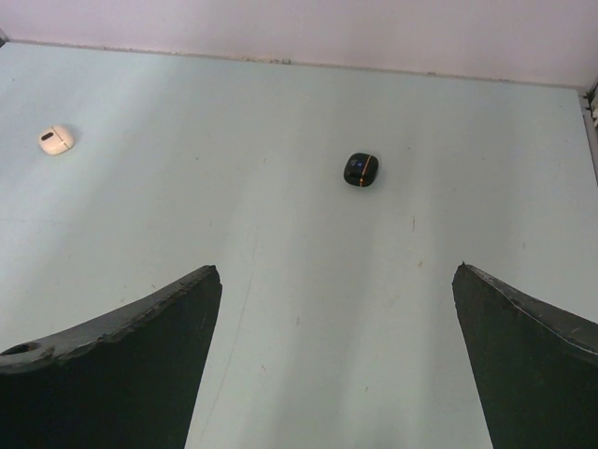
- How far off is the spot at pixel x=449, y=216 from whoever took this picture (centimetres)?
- About 51.3 cm from the camera.
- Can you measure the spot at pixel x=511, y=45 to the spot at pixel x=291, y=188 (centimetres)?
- Looks like 42.8 cm.
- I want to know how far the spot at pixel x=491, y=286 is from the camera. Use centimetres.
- Somewhere near 11.1 cm.
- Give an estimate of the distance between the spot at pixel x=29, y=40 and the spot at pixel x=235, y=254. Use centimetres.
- Close to 73.1 cm.
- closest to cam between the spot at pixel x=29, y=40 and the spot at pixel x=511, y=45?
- The spot at pixel x=511, y=45, by the look of it.
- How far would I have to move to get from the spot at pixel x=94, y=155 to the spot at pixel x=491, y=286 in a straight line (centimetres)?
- About 67.1 cm.
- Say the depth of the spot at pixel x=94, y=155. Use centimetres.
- The spot at pixel x=94, y=155 sits about 65.6 cm away.
